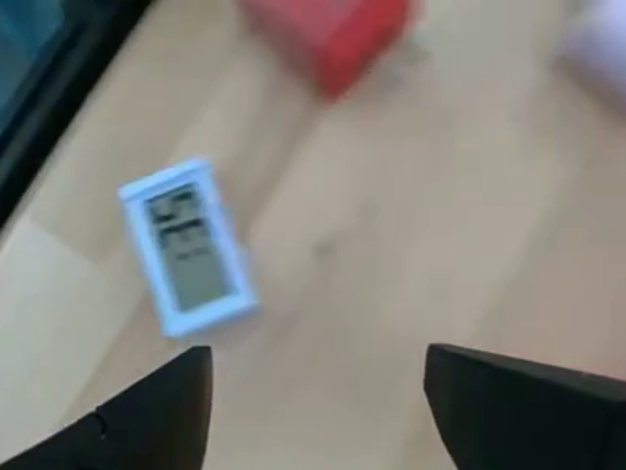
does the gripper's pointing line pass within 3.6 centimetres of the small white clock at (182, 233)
nope

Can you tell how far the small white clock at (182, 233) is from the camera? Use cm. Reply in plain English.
The small white clock at (182, 233) sits about 19.8 centimetres away.

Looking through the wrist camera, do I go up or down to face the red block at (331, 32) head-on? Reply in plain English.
It's up.

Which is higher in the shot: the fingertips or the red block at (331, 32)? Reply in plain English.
The red block at (331, 32) is higher in the shot.

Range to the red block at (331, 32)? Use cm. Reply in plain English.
Close to 18.8 centimetres.

